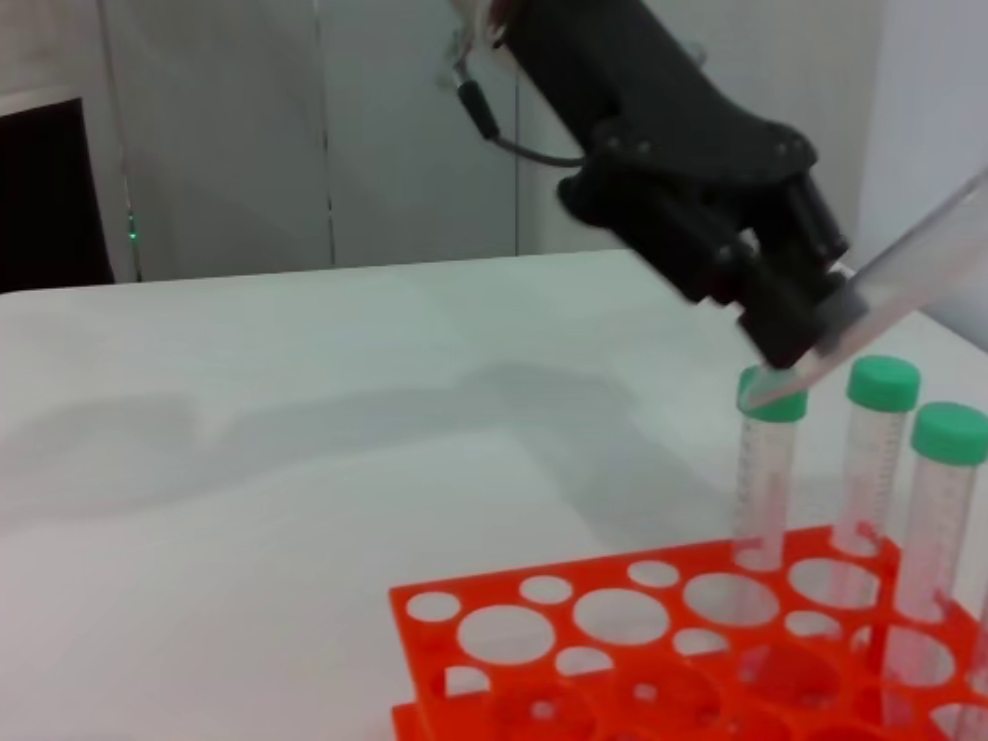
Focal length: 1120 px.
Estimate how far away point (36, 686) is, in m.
0.408
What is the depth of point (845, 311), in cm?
31.4
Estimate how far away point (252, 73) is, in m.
1.816
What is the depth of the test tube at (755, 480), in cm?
34.5
